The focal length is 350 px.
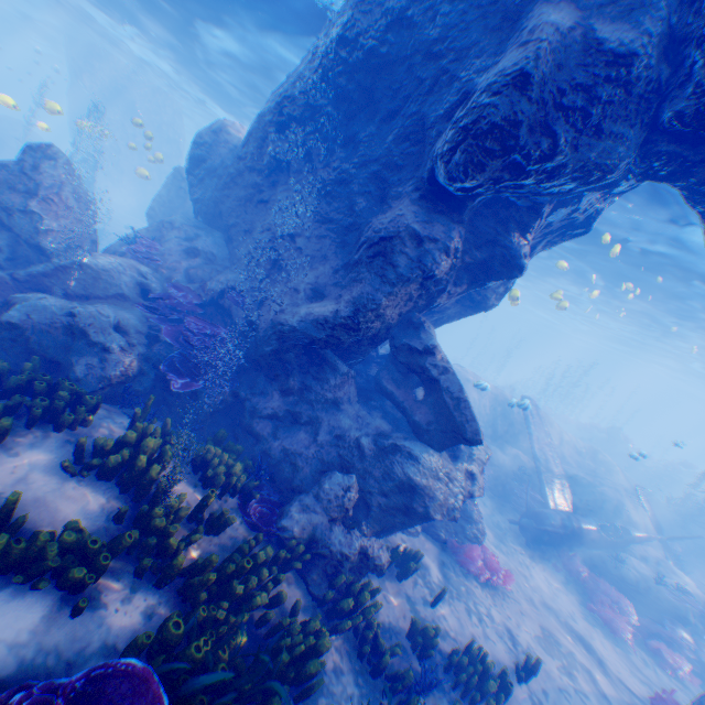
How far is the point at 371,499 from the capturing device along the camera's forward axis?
771 centimetres

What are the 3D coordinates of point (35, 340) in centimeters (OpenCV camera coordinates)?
(-596, -22, 663)

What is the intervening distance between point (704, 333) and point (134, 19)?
41.9 meters

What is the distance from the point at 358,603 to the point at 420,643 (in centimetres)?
194

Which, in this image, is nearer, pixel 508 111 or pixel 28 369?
pixel 508 111

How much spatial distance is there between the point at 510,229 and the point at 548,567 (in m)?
12.9

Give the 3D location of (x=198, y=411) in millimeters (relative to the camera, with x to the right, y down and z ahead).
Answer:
(-3549, 1361, 8141)

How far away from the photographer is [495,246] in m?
8.15

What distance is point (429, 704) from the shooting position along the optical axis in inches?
244

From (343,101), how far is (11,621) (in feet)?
35.8

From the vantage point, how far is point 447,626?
7.83m

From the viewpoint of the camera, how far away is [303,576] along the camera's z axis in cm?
643

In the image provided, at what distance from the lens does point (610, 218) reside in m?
15.5

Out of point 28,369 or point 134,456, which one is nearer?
point 134,456

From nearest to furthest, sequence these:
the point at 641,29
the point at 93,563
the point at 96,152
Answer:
the point at 93,563
the point at 641,29
the point at 96,152

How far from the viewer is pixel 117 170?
34188 mm

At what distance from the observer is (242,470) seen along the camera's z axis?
696cm

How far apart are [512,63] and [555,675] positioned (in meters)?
12.2

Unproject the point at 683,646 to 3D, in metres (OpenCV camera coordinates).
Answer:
(11.54, 10.23, 12.29)

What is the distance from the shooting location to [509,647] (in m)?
8.12

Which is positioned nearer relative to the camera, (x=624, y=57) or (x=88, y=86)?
(x=624, y=57)

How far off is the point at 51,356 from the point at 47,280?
121 inches

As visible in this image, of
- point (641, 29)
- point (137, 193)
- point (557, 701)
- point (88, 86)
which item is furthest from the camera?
point (137, 193)
